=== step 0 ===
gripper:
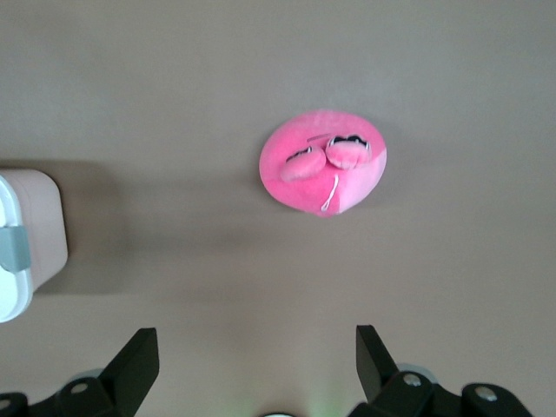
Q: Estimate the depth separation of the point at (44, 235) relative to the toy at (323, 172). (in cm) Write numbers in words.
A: ten centimetres
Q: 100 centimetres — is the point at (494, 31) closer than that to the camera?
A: yep
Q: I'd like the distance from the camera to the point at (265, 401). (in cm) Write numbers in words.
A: seventy centimetres
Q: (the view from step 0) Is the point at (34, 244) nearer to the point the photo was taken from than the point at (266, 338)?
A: yep
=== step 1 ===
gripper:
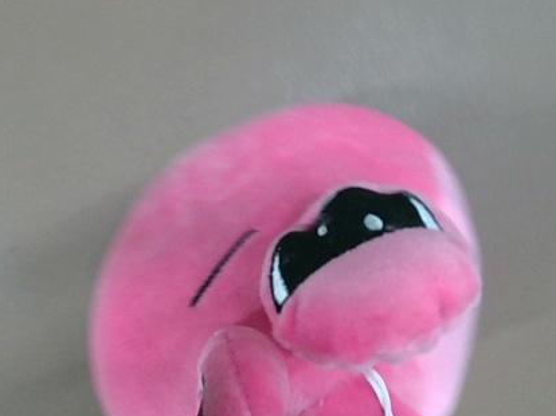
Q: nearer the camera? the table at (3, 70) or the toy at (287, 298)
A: the toy
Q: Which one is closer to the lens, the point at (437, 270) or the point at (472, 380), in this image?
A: the point at (437, 270)
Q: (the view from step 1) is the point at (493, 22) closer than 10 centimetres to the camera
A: nope
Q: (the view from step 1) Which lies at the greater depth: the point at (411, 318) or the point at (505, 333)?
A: the point at (505, 333)
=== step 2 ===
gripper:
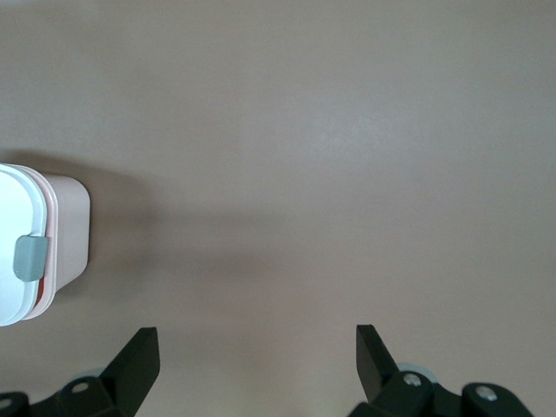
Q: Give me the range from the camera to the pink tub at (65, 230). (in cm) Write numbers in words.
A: fifty-three centimetres
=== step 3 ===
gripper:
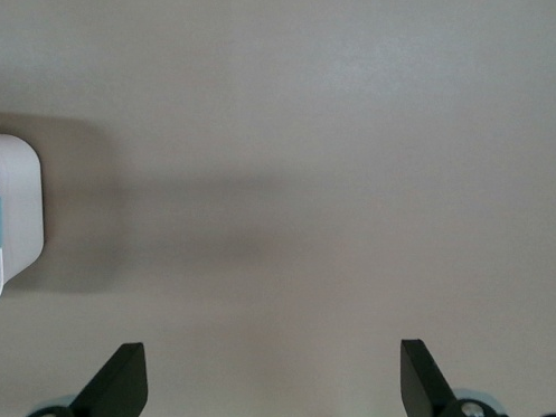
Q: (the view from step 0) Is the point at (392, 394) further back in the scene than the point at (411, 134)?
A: nope
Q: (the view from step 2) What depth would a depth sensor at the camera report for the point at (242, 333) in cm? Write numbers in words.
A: sixty-six centimetres
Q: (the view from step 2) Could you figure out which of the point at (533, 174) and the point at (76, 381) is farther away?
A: the point at (533, 174)
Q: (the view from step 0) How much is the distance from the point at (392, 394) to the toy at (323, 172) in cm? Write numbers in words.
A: thirty-five centimetres
